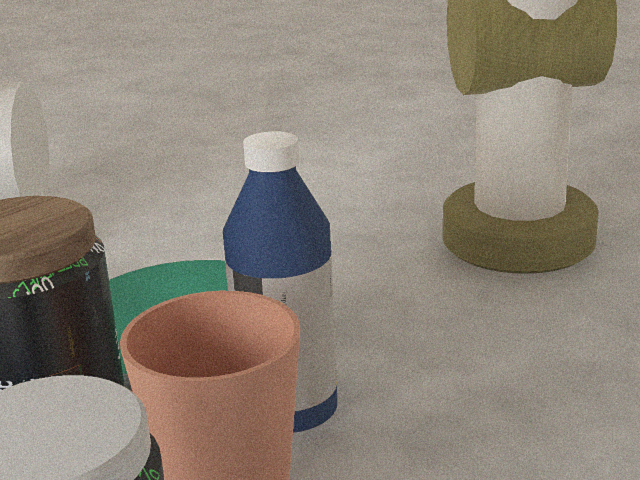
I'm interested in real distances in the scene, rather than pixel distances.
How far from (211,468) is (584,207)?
0.436 metres

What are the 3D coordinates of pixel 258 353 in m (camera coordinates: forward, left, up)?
(0.519, 0.032, -0.059)

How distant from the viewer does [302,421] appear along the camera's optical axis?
1.936ft

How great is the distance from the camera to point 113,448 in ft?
1.120

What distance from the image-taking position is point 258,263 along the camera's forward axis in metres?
0.547

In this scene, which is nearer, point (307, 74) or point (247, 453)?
point (247, 453)

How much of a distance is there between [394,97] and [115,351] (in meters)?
0.735

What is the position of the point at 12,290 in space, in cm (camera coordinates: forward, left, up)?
(48.2, 14.8, -2.4)

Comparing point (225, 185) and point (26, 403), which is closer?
point (26, 403)

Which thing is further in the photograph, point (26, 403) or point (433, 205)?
point (433, 205)

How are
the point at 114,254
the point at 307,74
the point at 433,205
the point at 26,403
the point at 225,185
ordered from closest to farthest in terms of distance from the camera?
the point at 26,403 → the point at 114,254 → the point at 433,205 → the point at 225,185 → the point at 307,74

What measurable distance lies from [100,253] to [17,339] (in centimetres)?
6.1

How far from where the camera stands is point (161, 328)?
1.663 feet

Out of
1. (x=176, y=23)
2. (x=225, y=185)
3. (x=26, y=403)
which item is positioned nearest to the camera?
(x=26, y=403)

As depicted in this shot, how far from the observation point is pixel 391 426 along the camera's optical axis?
593mm

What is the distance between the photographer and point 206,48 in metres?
1.476

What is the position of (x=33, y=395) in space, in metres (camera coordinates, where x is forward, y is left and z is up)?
(0.374, 0.107, -0.058)

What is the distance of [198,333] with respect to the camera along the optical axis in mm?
519

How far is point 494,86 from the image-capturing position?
729mm

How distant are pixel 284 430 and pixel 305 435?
0.111m

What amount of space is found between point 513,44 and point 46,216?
0.355m

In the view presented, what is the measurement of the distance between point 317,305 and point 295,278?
25 millimetres

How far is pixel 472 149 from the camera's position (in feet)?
3.370
